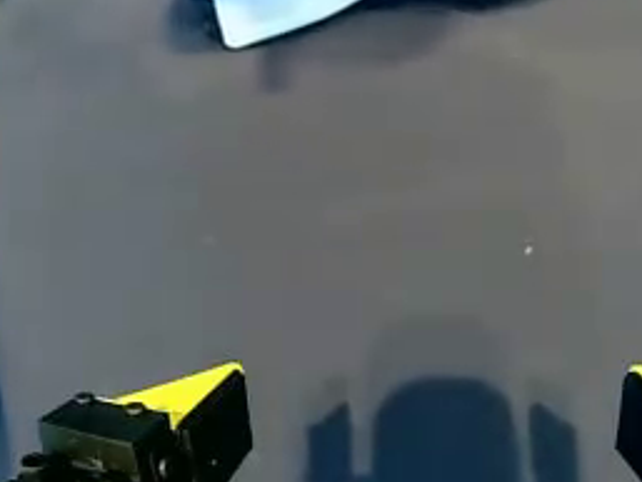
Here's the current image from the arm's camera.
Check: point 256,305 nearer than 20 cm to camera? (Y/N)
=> N
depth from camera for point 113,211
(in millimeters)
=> approx. 298 mm
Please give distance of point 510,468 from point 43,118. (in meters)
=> approx. 0.359 m
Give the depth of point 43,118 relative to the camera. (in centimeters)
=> approx. 33.0 cm
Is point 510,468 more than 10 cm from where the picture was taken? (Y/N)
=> Y
